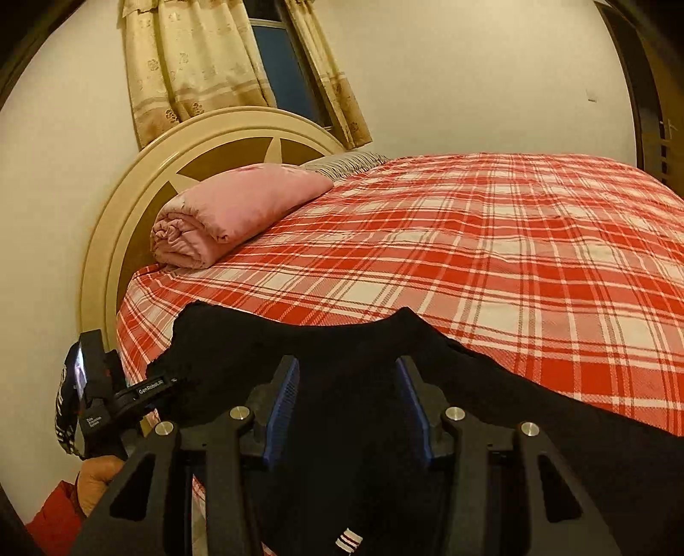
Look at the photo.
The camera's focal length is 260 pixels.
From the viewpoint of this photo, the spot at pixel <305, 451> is 6 inches away.
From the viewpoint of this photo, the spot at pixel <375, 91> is 58 inches away.
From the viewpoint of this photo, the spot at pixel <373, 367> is 8 inches away.
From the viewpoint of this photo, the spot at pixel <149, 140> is 28 inches away.
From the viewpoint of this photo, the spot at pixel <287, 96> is 51 inches away.
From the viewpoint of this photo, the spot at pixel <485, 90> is 49 inches away.
